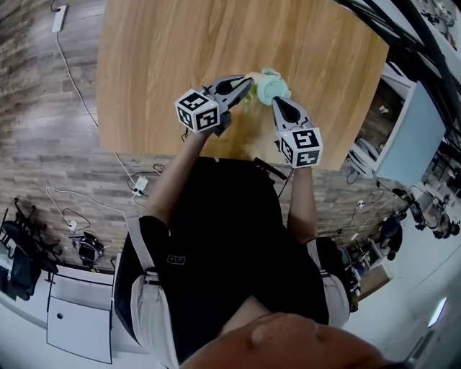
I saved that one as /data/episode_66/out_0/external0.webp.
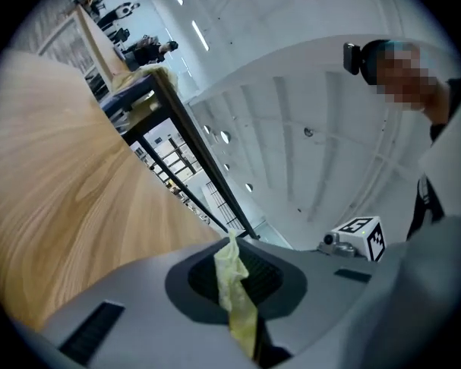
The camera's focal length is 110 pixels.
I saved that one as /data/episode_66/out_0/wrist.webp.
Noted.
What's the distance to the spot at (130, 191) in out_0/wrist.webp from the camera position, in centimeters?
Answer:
24.3 centimetres
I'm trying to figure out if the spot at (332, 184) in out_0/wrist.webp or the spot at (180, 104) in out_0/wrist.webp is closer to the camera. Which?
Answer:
the spot at (180, 104) in out_0/wrist.webp
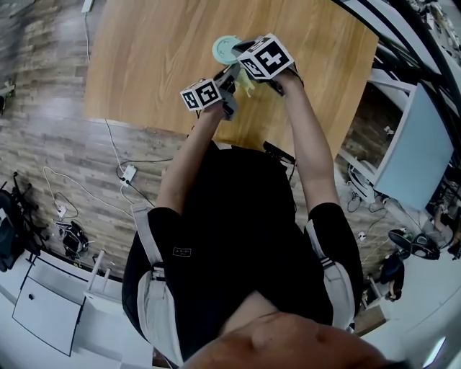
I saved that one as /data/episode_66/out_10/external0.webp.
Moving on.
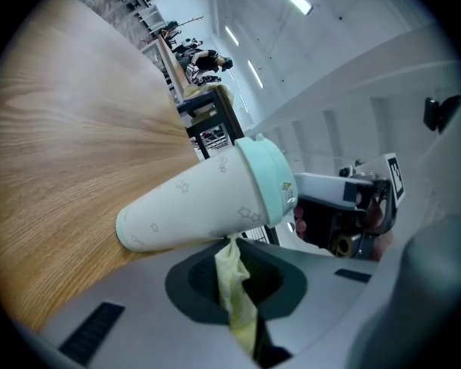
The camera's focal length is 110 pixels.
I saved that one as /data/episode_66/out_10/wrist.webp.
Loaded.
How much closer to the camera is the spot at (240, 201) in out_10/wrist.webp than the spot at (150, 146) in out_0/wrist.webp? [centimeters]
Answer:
38.5 centimetres
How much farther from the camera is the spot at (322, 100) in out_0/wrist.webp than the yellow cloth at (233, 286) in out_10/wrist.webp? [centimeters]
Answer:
155.0 centimetres
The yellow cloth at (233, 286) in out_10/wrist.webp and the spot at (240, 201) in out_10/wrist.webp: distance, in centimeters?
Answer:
7.4 centimetres
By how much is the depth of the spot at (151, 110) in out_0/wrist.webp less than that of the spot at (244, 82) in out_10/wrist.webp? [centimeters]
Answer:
330.3 centimetres
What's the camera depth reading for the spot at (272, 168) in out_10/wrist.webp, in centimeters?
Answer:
7.3 centimetres
